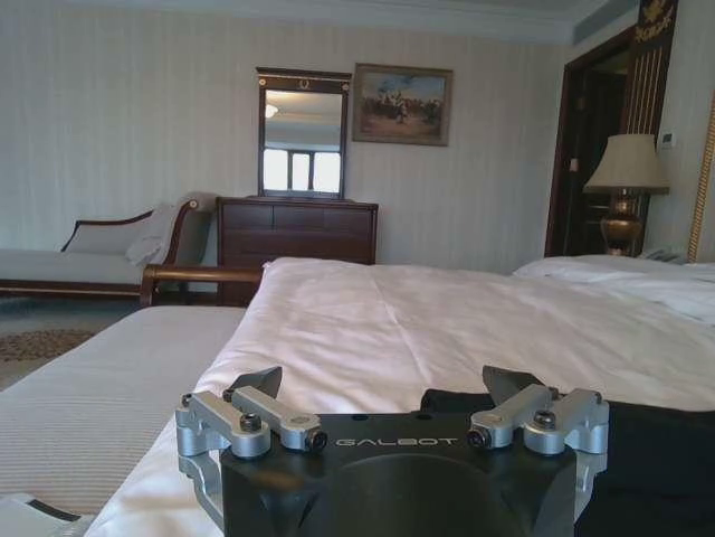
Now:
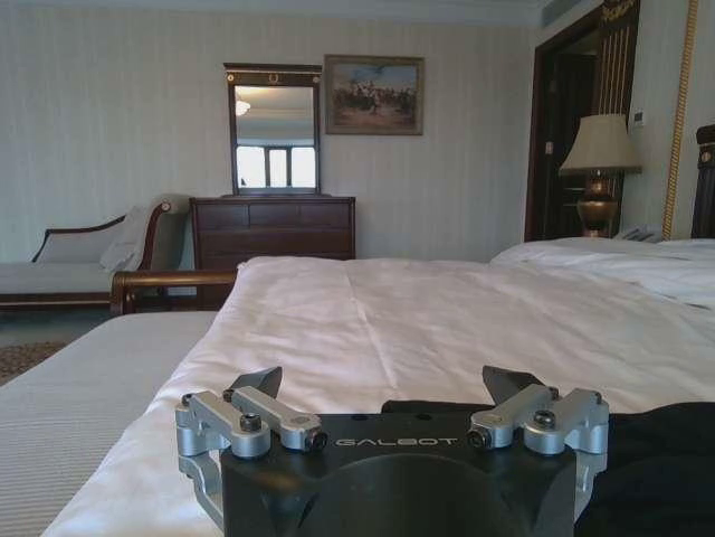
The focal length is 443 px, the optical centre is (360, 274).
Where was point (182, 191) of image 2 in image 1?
[209, 190]
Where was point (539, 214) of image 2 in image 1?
[560, 230]
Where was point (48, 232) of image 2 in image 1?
[78, 223]
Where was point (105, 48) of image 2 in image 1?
[144, 49]
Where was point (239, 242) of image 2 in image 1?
[262, 242]
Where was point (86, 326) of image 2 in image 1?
[114, 315]
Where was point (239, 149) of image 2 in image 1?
[266, 152]
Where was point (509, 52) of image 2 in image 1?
[539, 67]
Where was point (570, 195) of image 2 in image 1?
[594, 212]
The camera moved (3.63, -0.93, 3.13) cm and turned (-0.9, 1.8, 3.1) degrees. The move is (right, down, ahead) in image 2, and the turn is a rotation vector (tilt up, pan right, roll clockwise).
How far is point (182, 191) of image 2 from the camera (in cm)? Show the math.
In image 1: (209, 190)
Lens distortion: small
Without the rotation = (209, 190) rotated by (0.9, -1.8, -3.1) degrees = (188, 191)
Disparity in x = 188 - 182 = 6 px, too small to triangulate
Depth by eye ≈ 345.3 cm
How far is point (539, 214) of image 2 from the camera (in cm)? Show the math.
In image 1: (560, 230)
Lens distortion: small
Without the rotation = (560, 230) rotated by (0.9, -1.8, -3.1) degrees = (541, 213)
Disparity in x = 541 - 539 = 2 px, too small to triangulate
Depth by eye ≈ 374.5 cm
